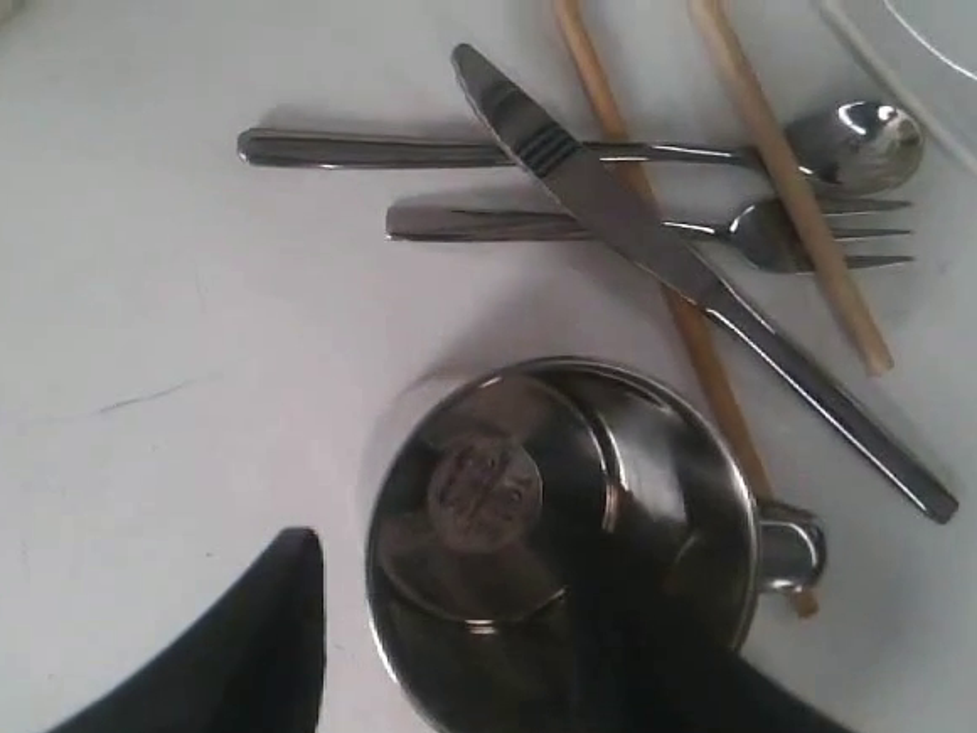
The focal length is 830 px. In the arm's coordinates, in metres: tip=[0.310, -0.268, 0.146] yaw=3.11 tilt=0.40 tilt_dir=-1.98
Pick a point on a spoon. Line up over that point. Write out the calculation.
Spoon: pixel (861, 145)
Spot straight below the gripper: (378, 483)
Gap right in the image ≈ 0.149 m
Gap up in the image ≈ 0.102 m
Image right, in the arm's axes = (cos(yaw), sin(yaw)) = (cos(3.11), sin(3.11)) = (-1.000, 0.032)
Image up, in the arm's axes = (-sin(yaw), cos(yaw)) = (-0.032, -1.000)
Move = gap right × image right + gap up × image up = 0.149 × (-1.000, 0.032) + 0.102 × (-0.032, -1.000) = (-0.152, -0.097) m
New position = tip + move = (0.310, -0.268) + (-0.152, -0.097) = (0.158, -0.365) m
Distance to move = √((-0.152)² + (-0.097)²) = 0.180 m
Lined up already (within 0.02 m)? 0.180 ≥ 0.02, so no
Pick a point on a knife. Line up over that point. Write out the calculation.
Knife: pixel (640, 218)
Spot straight below the gripper: (378, 483)
Gap right in the image ≈ 0.079 m
Gap up in the image ≈ 0.078 m
Image right, in the arm's axes = (cos(yaw), sin(yaw)) = (cos(3.11), sin(3.11)) = (-1.000, 0.032)
Image up, in the arm's axes = (-sin(yaw), cos(yaw)) = (-0.032, -1.000)
Move = gap right × image right + gap up × image up = 0.079 × (-1.000, 0.032) + 0.078 × (-0.032, -1.000) = (-0.081, -0.075) m
New position = tip + move = (0.310, -0.268) + (-0.081, -0.075) = (0.229, -0.343) m
Distance to move = √((-0.081)² + (-0.075)²) = 0.110 m
Lined up already (within 0.02 m)? 0.110 ≥ 0.02, so no
